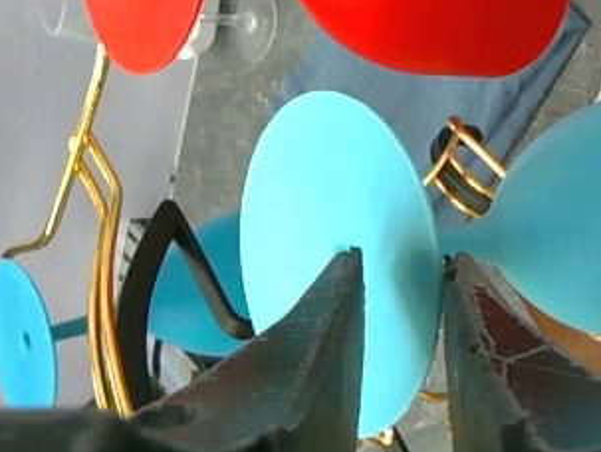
measured depth of pixel 159,199: 943 millimetres
depth reading for pixel 72,96: 831 millimetres
nearer item, pixel 520,46 vs pixel 58,290: Pixel 520,46
range to pixel 139,42: 231 millimetres
point-to-point distance pixel 58,290–pixel 139,42: 747 millimetres
